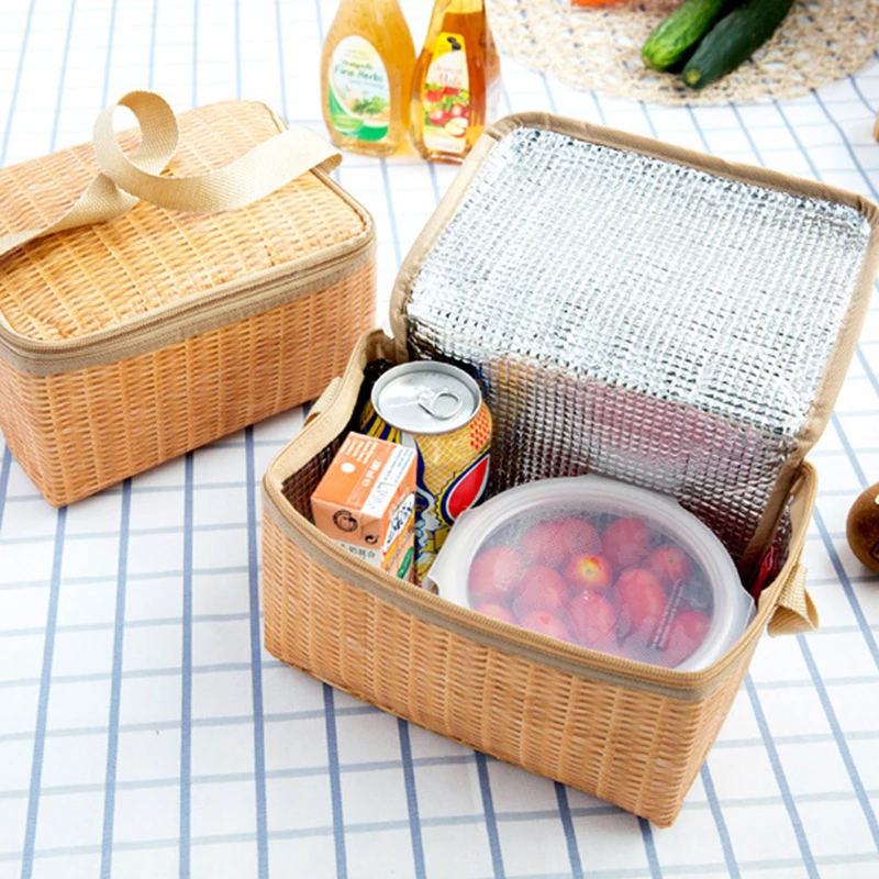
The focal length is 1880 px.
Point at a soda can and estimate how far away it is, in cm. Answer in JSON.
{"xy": [437, 442], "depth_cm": 86.1}
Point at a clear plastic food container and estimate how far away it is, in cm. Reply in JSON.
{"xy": [598, 570], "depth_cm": 87.3}
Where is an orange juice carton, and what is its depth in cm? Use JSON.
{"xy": [370, 502], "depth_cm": 82.1}
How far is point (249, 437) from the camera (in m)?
1.038
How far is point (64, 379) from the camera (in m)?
0.924
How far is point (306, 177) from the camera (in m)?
1.022
